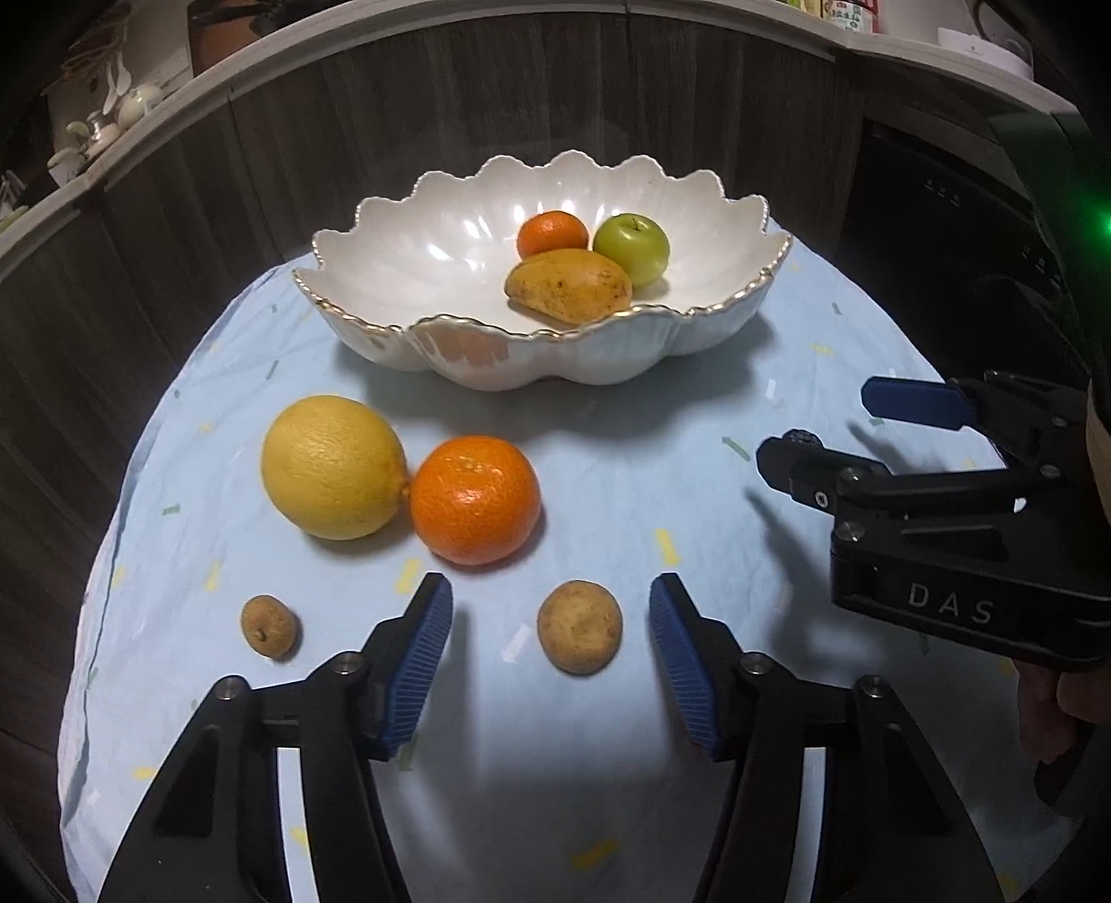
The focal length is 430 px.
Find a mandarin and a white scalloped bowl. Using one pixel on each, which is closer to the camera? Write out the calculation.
Mandarin: at (476, 490), depth ≈ 13.2 cm
White scalloped bowl: at (407, 287), depth ≈ 26.2 cm
Comparison: 13.2 < 26.2
Answer: mandarin
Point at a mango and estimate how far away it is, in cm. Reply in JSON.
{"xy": [576, 287], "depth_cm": 20.0}
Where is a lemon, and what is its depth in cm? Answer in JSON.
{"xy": [333, 462], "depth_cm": 12.8}
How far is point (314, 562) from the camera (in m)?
0.152
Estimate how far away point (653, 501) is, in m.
0.162
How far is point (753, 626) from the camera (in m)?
0.127
